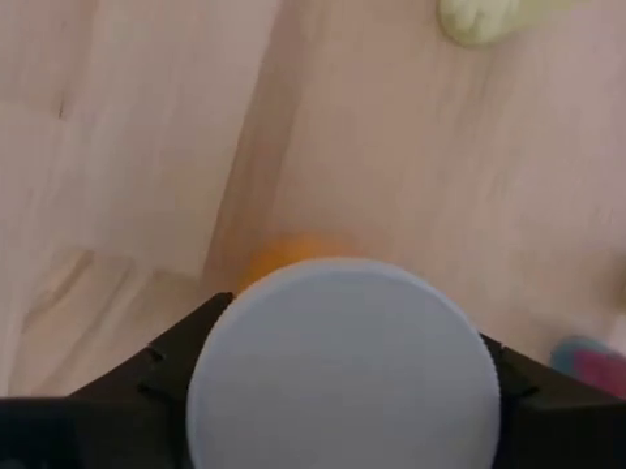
Input: Depth estimate for point (x=331, y=296), please. Roughly is fine.
Output: 6 cm
Input: Of point (x=616, y=348) and point (x=352, y=417), which lies nearer to the camera?
Output: point (x=352, y=417)
Input: Is it point (x=447, y=373) or point (x=175, y=209) that's closer to the camera?
Output: point (x=447, y=373)
Input: For the log: distance between point (x=175, y=209) and point (x=352, y=417)? Roughly is fine.
Output: 8 cm
Input: Tell me if point (x=522, y=296) is beyond 20 cm from the camera.
Output: no
Input: Point (x=166, y=364): more than 5 cm from the lens or not?
Output: yes
Input: If you stretched a string from point (x=447, y=373) straight to point (x=331, y=296), how long would it be? Roughly is fine.
Output: 2 cm
